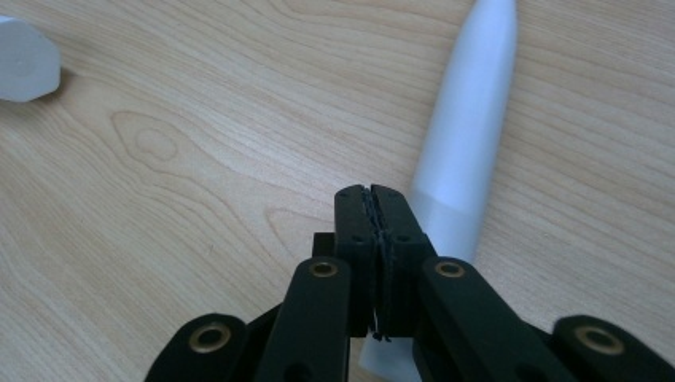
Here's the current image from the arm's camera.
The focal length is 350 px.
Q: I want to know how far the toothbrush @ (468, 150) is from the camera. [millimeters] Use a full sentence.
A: The toothbrush @ (468, 150) appears at a camera distance of 123 millimeters.
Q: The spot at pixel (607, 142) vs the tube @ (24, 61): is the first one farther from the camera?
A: no
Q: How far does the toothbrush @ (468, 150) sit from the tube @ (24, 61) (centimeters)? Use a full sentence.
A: Measured point to point, the tube @ (24, 61) and the toothbrush @ (468, 150) are 20.0 centimeters apart.
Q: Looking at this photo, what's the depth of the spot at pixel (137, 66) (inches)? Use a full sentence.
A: The depth of the spot at pixel (137, 66) is 7.0 inches.
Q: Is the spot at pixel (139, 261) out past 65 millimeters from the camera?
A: yes
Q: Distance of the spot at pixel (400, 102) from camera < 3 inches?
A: no
